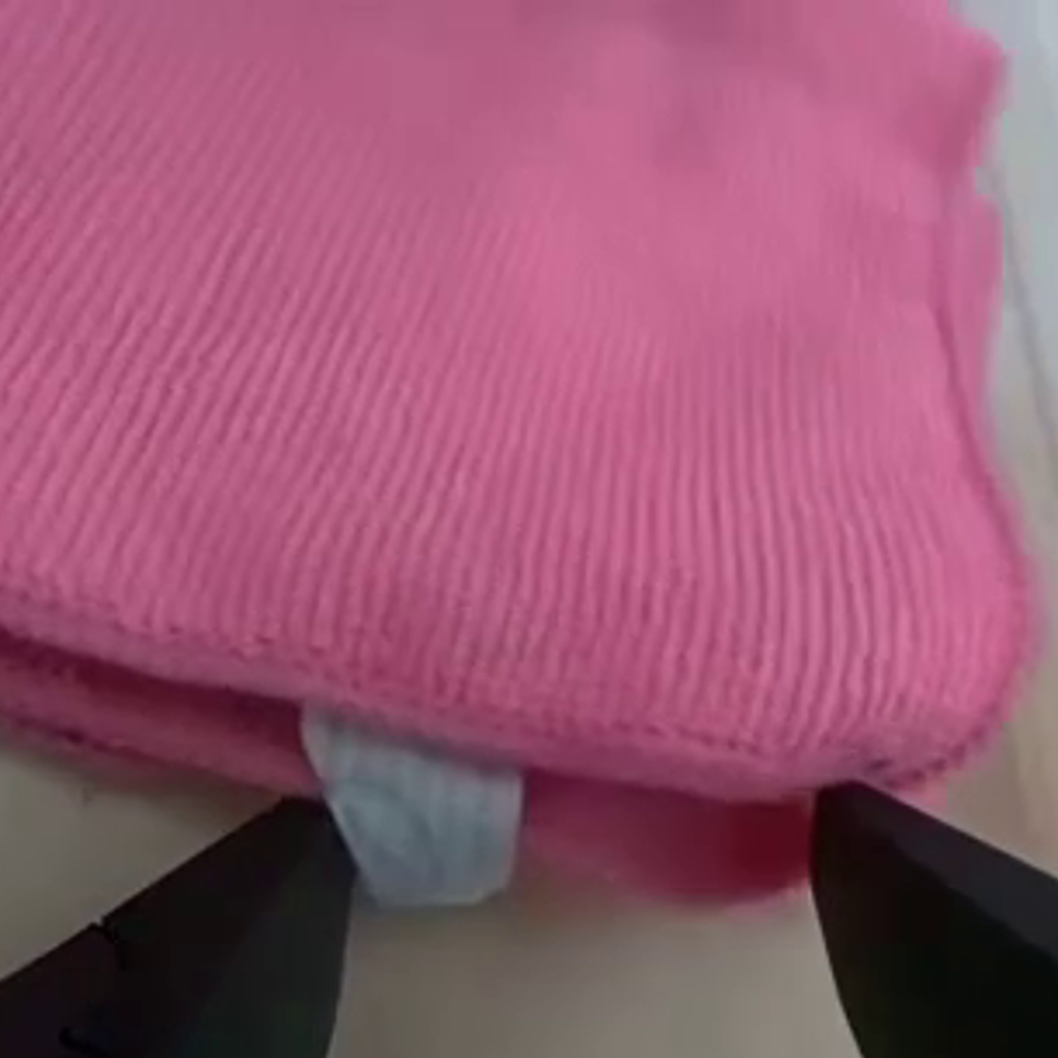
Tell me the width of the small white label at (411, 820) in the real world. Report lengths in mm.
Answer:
roughly 19mm
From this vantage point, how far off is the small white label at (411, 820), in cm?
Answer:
roughly 10.3cm
